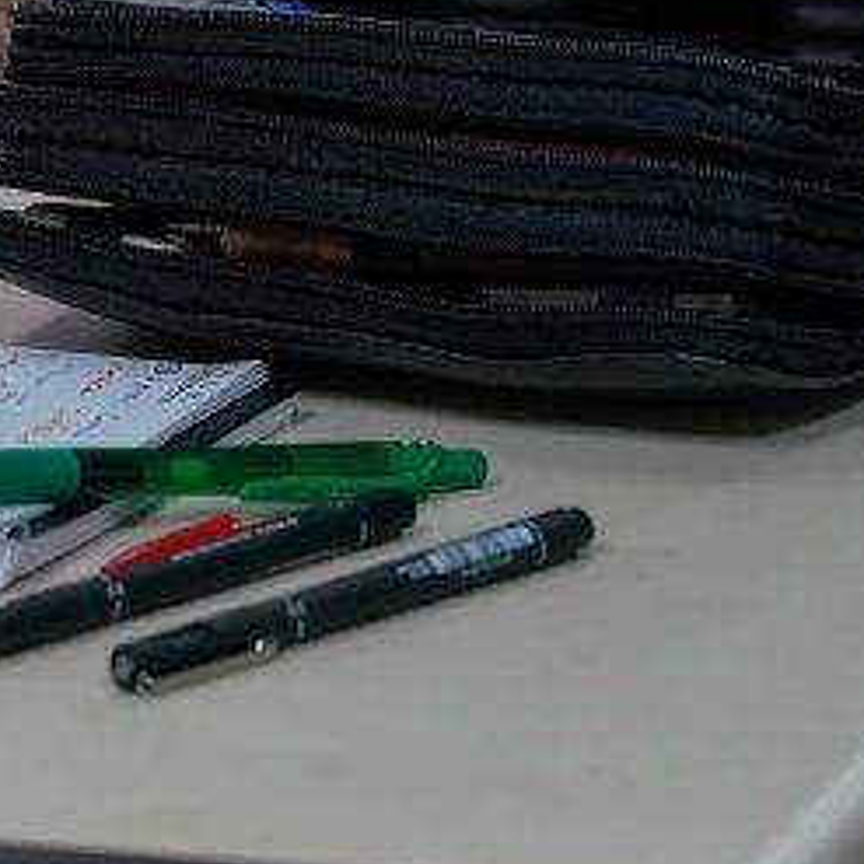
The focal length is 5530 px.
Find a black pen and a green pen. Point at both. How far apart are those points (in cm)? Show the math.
Black pen: at (348, 603), depth ≈ 108.5 cm
Green pen: at (169, 470), depth ≈ 114.2 cm
Difference in the image plane ≈ 4.0 cm
Depth difference = 114.2 − 108.5 = 5.7 cm
Total distance = √(difference in the image plane² + depth difference²) = √(4.0² + 5.7²) = 7.0 cm
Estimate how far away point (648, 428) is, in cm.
120.7
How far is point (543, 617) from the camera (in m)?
1.092
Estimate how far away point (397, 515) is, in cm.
112.8
